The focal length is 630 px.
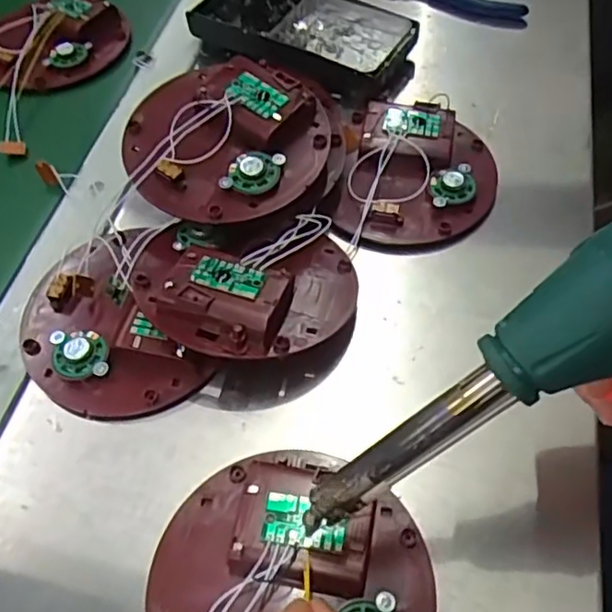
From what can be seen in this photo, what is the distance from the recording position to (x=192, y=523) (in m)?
0.29

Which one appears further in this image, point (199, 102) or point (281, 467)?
point (199, 102)

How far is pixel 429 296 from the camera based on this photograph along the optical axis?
36.2 centimetres

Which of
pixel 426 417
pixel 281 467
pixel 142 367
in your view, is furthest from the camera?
pixel 142 367

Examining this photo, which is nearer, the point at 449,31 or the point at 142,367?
the point at 142,367

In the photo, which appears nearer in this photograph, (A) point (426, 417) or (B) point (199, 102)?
(A) point (426, 417)

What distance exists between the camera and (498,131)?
0.45 m

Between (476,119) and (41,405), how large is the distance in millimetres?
345

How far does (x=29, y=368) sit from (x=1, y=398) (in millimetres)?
22

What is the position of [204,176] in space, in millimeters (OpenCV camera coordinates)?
(-59, -75, 364)

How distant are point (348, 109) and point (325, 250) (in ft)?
0.48

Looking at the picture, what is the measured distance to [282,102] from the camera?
14.57 inches

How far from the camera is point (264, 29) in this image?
0.50m

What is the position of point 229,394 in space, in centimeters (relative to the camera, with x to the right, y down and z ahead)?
(-4.5, 5.2, 36.6)

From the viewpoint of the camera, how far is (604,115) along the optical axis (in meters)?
0.87

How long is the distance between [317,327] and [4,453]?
0.563 ft

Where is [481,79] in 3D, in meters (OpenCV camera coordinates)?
(0.130, -0.168, 0.463)

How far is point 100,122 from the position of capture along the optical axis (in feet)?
1.68

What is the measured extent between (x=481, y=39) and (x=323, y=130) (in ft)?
0.71

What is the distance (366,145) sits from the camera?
1.347 feet

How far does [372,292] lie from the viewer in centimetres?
36.6

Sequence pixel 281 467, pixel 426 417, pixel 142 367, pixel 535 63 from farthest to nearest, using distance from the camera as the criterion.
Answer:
pixel 535 63 > pixel 142 367 > pixel 281 467 > pixel 426 417

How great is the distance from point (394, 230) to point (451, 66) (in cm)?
17.0
